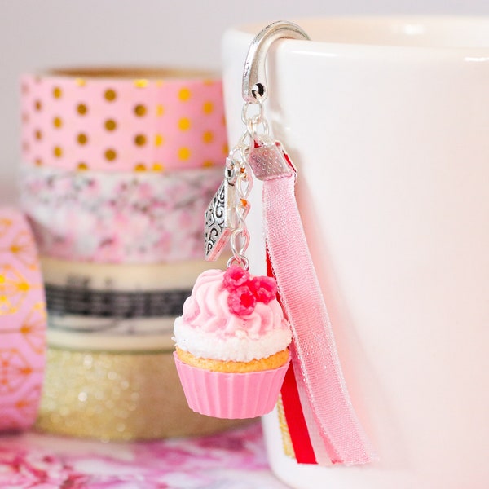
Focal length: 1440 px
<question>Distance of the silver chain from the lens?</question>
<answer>22.7 centimetres.</answer>
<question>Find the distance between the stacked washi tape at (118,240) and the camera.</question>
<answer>26.3 centimetres.</answer>
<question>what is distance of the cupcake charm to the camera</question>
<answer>21.6 centimetres.</answer>
